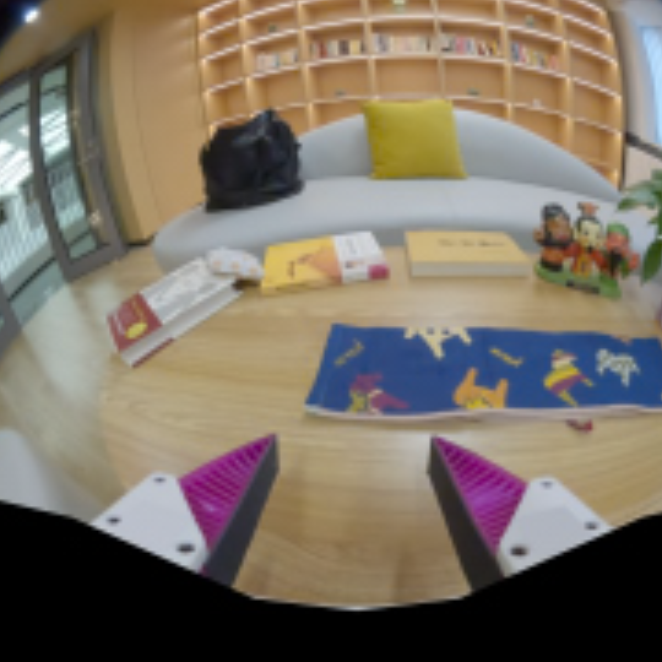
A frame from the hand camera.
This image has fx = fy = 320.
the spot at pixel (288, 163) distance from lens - 105.5 cm
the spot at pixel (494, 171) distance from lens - 116.0 cm
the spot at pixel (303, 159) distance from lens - 129.6 cm
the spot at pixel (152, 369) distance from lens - 39.4 cm
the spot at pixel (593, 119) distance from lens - 164.4 cm
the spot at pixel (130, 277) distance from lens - 174.0 cm
